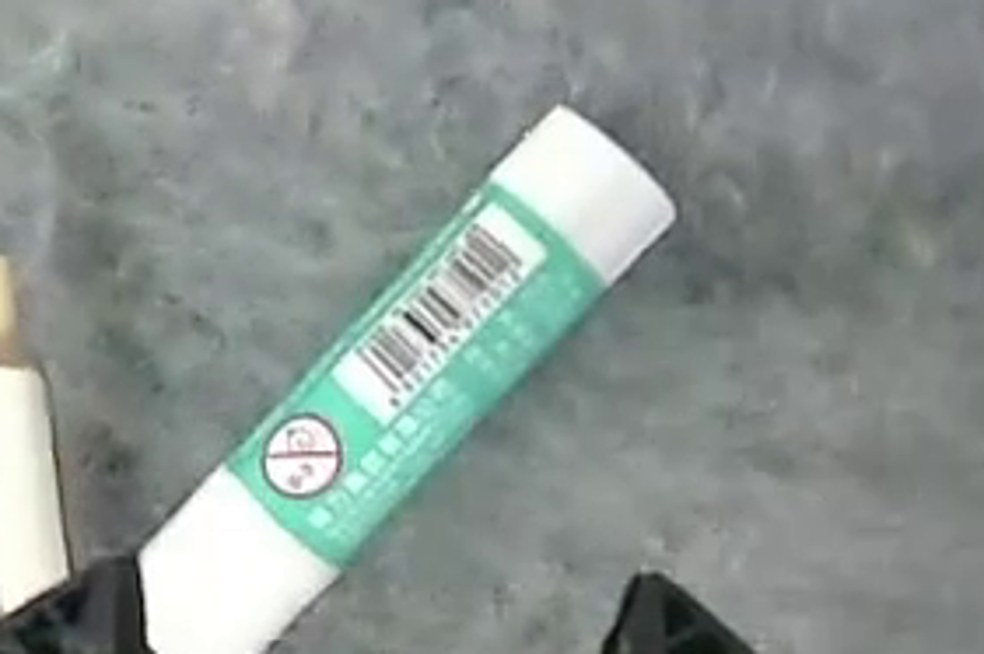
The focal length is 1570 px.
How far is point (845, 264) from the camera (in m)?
0.191
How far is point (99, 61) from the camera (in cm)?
21.6
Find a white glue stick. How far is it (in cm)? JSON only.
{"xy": [565, 211], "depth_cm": 18.9}
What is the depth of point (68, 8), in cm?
21.8
